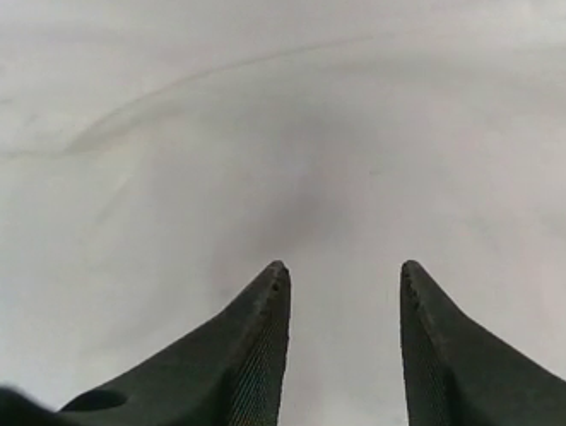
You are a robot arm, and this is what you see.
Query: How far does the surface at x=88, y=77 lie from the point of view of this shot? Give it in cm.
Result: 20.2
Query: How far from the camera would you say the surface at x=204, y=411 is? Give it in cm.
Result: 7.2
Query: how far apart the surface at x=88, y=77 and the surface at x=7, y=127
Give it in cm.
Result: 2.9
